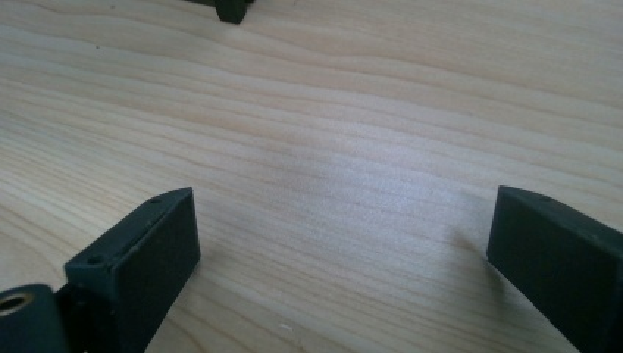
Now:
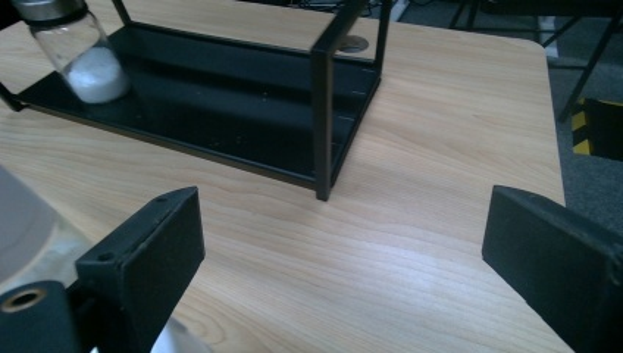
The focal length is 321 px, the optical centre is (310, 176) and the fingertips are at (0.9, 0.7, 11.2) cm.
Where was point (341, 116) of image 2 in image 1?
out of view
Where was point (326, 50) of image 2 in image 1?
out of view
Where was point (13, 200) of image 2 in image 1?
out of view
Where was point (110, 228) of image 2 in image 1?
out of view
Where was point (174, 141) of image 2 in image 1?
out of view
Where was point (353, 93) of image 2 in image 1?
out of view
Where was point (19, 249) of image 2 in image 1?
out of view
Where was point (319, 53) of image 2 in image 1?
out of view
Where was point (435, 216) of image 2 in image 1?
[439, 44]
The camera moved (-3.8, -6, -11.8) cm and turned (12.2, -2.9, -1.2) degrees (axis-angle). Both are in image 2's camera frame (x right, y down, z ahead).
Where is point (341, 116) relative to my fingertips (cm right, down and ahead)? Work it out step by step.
Match in image 1: out of view, so can't triangulate
Depth by eye: about 33.0 cm
Right of the camera = (x - centre x) * depth / focal length = (341 - 310) * 33.0 / 321 = 3.2 cm
Down from the camera = (y - centre y) * depth / focal length = (116 - 176) * 33.0 / 321 = -6.2 cm
From the fingertips = (right, down, depth) - fingertips = (3.2, -6.2, 33.0) - (0.9, 0.7, 11.2) = (2.3, -6.9, 21.8) cm
Between the fingers? no
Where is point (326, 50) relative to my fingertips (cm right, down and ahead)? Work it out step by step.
Match in image 1: out of view, so can't triangulate
Depth by eye: about 17.3 cm
Right of the camera = (x - centre x) * depth / focal length = (326 - 310) * 17.3 / 321 = 0.9 cm
Down from the camera = (y - centre y) * depth / focal length = (50 - 176) * 17.3 / 321 = -6.8 cm
From the fingertips = (right, down, depth) - fingertips = (0.9, -6.8, 17.3) - (0.9, 0.7, 11.2) = (0.0, -7.5, 6.1) cm
Between the fingers? no
